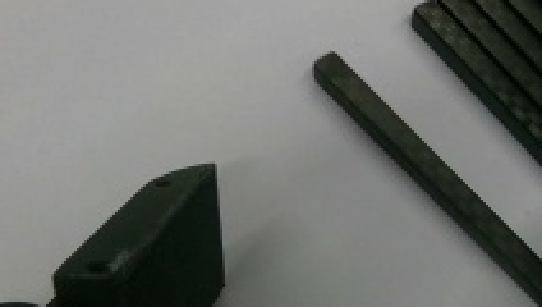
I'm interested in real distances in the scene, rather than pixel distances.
Prompt: Say how far the spot at pixel (6, 282) is from the spot at pixel (223, 205). A rough figure will do.
Response: Around 4 centimetres

Prompt: what is distance of the spot at pixel (6, 282) to the camera
A rough figure will do.
Response: Around 12 centimetres

Prompt: What's the depth of the spot at pixel (108, 180) in this frame? A rough figure will do.
Response: Around 12 centimetres

Prompt: Depth estimate for the spot at pixel (453, 221), please. A rough figure will do.
Response: Around 11 centimetres

Prompt: Which one is less deep in the scene, the spot at pixel (147, 16) or the spot at pixel (384, 305)?
Response: The spot at pixel (384, 305)

Prompt: Estimate depth: the spot at pixel (489, 264). A rough figure will do.
Response: Around 10 centimetres

Prompt: distance from camera to the spot at pixel (223, 205)? A rough figure will do.
Response: Around 12 centimetres

